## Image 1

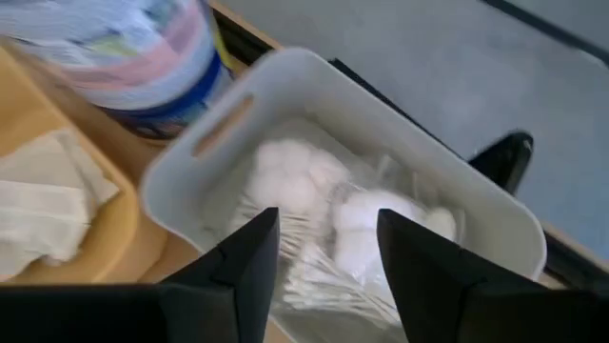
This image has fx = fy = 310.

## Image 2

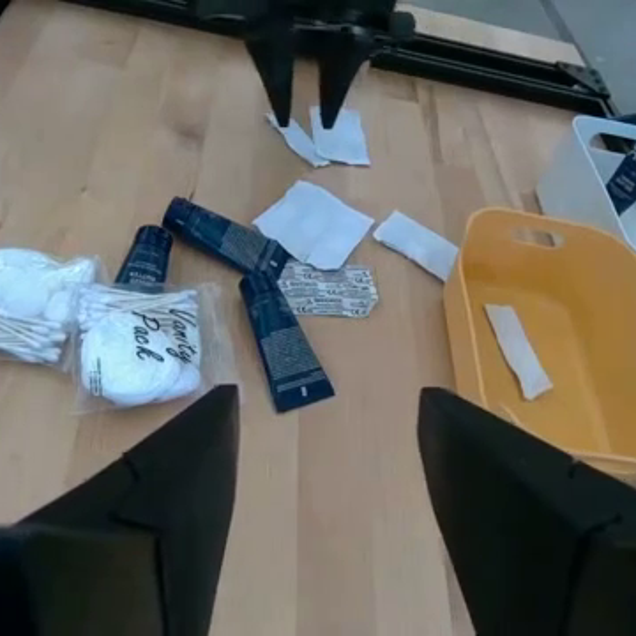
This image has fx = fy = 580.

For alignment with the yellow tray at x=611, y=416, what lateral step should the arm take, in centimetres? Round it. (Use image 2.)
Around 24 cm right.
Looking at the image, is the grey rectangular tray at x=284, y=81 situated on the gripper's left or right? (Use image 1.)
That's left.
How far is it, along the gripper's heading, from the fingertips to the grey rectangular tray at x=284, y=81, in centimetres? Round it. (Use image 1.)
13 cm from the fingertips.
